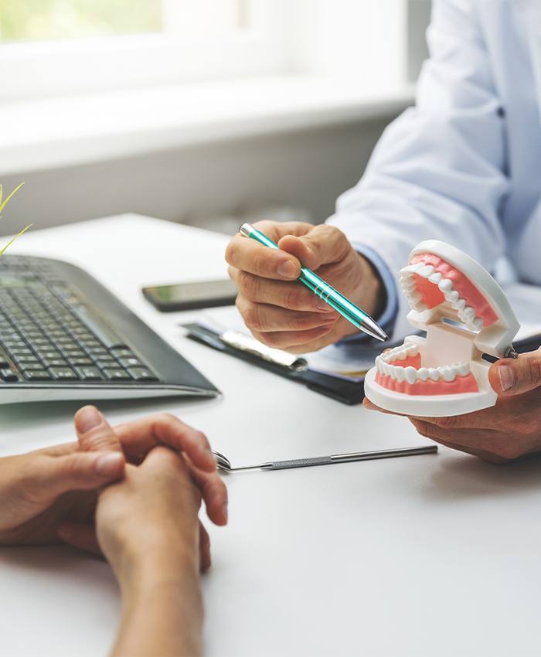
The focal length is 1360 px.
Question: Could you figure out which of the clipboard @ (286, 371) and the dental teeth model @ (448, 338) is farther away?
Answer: The clipboard.

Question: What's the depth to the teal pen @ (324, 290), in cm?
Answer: 101.8 cm.

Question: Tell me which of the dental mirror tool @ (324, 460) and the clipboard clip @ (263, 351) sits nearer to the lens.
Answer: The dental mirror tool.

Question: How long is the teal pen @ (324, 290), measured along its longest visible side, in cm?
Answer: 13.5 cm.

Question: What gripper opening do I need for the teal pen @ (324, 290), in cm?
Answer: 1.1 cm.

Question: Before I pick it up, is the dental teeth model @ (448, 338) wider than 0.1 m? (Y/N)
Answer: N.

